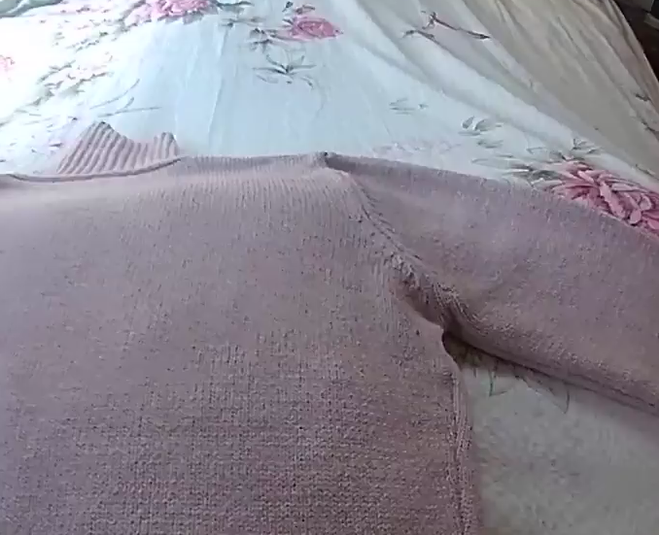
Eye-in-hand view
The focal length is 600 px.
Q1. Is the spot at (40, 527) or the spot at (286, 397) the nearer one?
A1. spot at (40, 527)

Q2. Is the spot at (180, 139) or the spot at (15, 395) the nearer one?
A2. spot at (15, 395)

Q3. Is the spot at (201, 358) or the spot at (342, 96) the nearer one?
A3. spot at (201, 358)

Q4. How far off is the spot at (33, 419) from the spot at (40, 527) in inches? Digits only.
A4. 1.9

